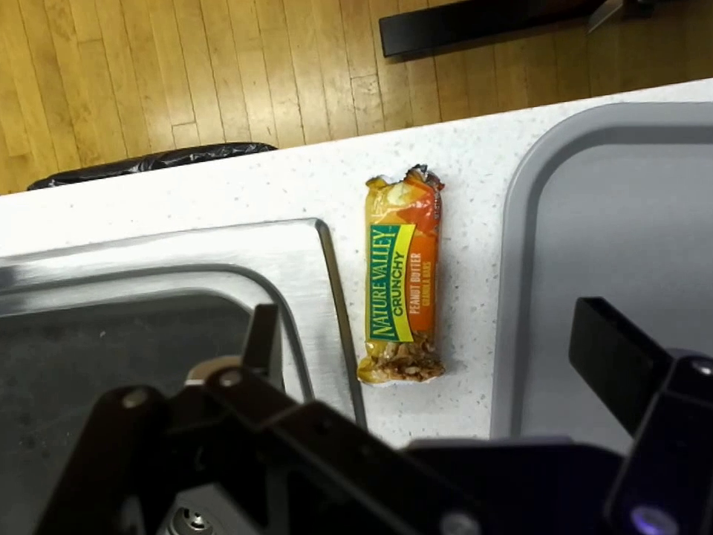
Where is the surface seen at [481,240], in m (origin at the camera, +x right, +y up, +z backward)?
(0.072, 0.016, -0.320)

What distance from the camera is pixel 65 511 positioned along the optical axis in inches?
3.06

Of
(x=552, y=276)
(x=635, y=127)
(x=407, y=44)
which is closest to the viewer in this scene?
(x=635, y=127)

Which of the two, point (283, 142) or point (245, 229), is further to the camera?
point (283, 142)

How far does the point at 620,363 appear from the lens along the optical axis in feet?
0.452

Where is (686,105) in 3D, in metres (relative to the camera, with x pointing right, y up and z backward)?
(0.164, 0.081, -0.279)

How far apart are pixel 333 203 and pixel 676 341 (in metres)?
0.211

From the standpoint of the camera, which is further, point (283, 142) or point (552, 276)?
point (283, 142)

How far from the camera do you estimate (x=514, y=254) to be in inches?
11.84

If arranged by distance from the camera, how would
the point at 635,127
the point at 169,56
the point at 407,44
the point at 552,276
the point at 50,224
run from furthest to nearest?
1. the point at 169,56
2. the point at 407,44
3. the point at 50,224
4. the point at 552,276
5. the point at 635,127

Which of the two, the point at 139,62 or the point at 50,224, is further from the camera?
the point at 139,62

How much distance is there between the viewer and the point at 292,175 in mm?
321

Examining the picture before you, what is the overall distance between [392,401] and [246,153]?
0.430 metres

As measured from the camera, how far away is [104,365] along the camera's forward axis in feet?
1.620

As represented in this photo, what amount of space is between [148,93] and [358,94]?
466 millimetres

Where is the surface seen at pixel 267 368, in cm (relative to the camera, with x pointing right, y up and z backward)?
(-2.0, -2.3, -12.2)

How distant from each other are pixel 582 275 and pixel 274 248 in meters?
0.179

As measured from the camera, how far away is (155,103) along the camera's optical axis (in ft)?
3.847

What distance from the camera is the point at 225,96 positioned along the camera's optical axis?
115.8 cm

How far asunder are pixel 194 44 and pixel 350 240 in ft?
3.268

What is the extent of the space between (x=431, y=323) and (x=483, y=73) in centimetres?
93.2

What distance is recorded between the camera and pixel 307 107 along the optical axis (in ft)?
3.772

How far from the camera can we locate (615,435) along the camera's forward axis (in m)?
0.334
